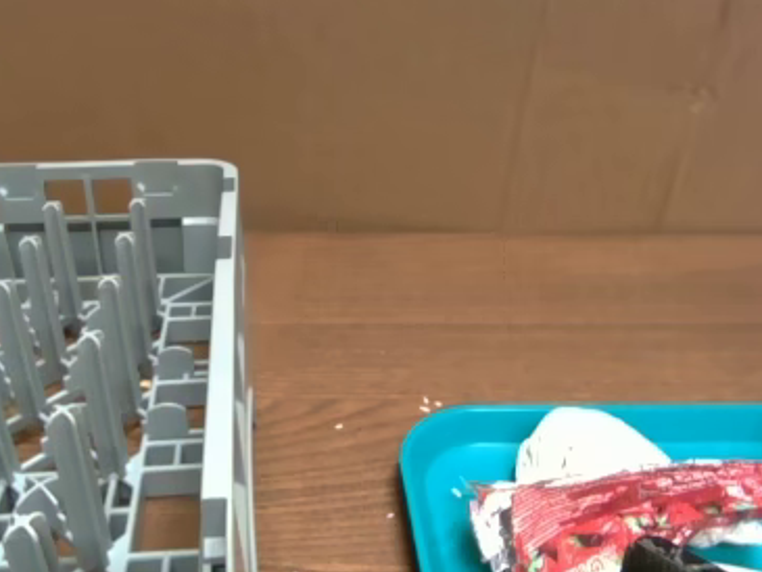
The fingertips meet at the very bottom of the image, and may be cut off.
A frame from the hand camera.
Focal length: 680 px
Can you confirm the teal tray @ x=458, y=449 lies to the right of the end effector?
Yes.
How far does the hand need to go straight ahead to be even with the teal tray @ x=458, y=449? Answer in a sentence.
Moving straight along its axis, the tool tip reaches the level of the teal tray @ x=458, y=449 after 22.4 centimeters.
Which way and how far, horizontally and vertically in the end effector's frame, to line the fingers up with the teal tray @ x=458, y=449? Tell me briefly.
Shift 8.6 centimeters right and 14.7 centimeters down.
